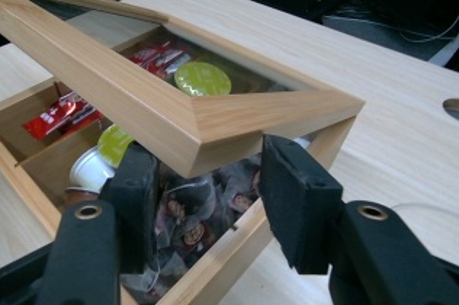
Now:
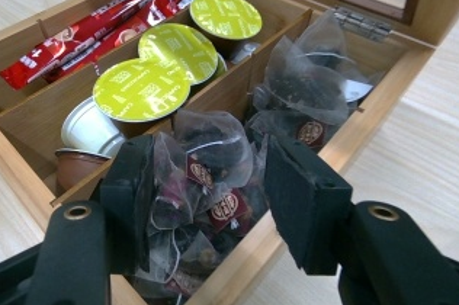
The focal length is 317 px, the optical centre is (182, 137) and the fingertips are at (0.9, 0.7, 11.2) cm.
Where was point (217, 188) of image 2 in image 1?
[189, 219]
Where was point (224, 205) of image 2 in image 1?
[193, 233]
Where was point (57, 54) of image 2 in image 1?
[69, 111]
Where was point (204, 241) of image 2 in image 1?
[178, 260]
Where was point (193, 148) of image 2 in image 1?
[172, 189]
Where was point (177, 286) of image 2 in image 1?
[157, 295]
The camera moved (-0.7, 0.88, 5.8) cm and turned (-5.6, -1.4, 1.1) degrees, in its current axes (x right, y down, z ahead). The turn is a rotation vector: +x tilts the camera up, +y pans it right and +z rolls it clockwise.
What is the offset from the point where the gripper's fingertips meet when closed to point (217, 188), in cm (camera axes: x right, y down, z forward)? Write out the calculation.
Match in image 1: (189, 219)
Lens distortion: small
Corrected for the turn = (189, 219) rotated by (5.6, 1.4, -1.1) degrees = (198, 186)
Shift in x = 198 - 217 = -19 px
Pixels from centre = 198 - 182 = 16 px
Depth = (focal length × move right - pixels from centre × move ahead) / shift = (317 × (-0.7) - 16 × 5.8) / (-19) = (-221.9 - 92.8) / (-19) = -314.7 / (-19) = 16.6 cm
Right of the camera = (x - centre x) × depth / focal length = (217 - 182) × 16.6 / 317 = 1.8 cm
Down from the camera = (y - centre y) × depth / focal length = (188 - 137) × 16.6 / 317 = 2.7 cm
From the fingertips = (right, down, depth) - fingertips = (1.8, 2.7, 16.6) - (0.9, 0.7, 11.2) = (0.9, 2.0, 5.4) cm
Between the fingers? no
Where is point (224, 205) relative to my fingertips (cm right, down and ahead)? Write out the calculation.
Match in image 1: (193, 233)
Lens distortion: small
Corrected for the turn = (193, 233) rotated by (5.6, 1.4, -1.1) degrees = (202, 200)
Shift in x = 202 - 224 = -22 px
Pixels from centre = 202 - 182 = 20 px
Depth = (focal length × move right - pixels from centre × move ahead) / shift = (317 × (-0.7) - 20 × 5.8) / (-22) = (-221.9 - 116) / (-22) = -337.9 / (-22) = 15.4 cm
Right of the camera = (x - centre x) × depth / focal length = (224 - 182) × 15.4 / 317 = 2.0 cm
Down from the camera = (y - centre y) × depth / focal length = (205 - 137) × 15.4 / 317 = 3.3 cm
From the fingertips = (right, down, depth) - fingertips = (2.0, 3.3, 15.4) - (0.9, 0.7, 11.2) = (1.1, 2.6, 4.2) cm
Between the fingers? no
